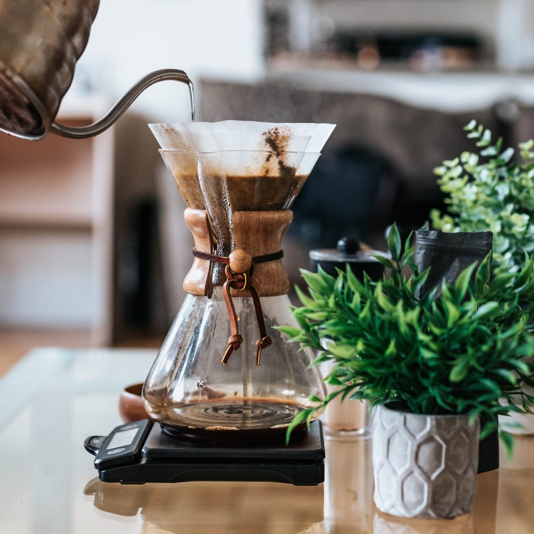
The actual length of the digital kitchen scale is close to 18.0 centimeters.
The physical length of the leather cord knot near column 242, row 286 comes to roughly 8.5 centimeters.
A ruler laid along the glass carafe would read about 23.5 centimeters.
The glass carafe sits 88.5 centimeters from the camera.
